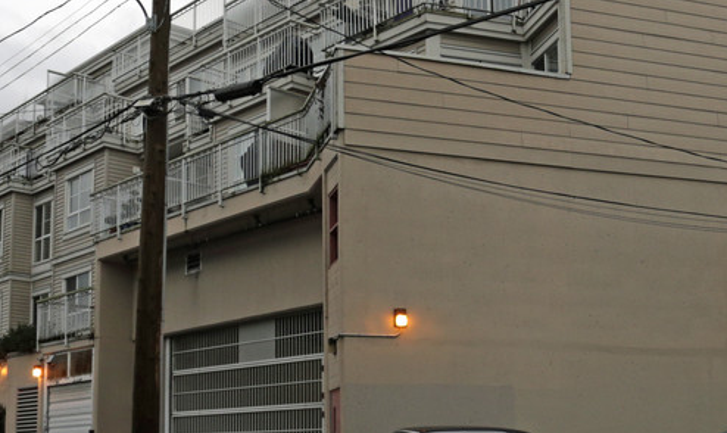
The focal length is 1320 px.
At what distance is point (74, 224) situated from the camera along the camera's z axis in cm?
3964

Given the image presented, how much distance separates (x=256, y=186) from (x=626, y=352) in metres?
6.82

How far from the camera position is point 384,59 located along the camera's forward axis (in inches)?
795

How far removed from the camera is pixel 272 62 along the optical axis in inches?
1104

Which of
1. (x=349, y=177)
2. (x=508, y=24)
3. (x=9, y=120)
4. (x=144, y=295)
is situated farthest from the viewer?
(x=9, y=120)

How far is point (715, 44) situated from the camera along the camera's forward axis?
72.8 feet

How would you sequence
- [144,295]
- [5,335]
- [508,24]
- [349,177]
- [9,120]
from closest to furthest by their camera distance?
[144,295] < [349,177] < [508,24] < [5,335] < [9,120]

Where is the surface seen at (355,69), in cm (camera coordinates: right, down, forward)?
(-12, -219, 1978)

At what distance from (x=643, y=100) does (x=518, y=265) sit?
12.3 ft

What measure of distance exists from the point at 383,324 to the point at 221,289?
6051 millimetres

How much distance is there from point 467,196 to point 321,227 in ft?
8.58

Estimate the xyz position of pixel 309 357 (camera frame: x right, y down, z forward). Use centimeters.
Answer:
(-84, 228, 2193)

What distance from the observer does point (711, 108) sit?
21919 mm

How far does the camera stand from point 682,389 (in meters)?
20.6

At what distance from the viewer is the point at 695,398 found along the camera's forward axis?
20.7 meters

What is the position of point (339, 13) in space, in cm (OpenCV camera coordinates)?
(-48, -402, 2625)

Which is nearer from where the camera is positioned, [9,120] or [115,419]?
[115,419]

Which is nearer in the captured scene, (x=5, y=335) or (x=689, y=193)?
(x=689, y=193)

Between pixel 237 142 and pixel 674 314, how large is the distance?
27.4ft

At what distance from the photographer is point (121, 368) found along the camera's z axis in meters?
27.9

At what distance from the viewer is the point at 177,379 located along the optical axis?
1031 inches

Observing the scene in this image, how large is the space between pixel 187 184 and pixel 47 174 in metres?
18.6

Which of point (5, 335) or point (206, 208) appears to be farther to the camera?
point (5, 335)
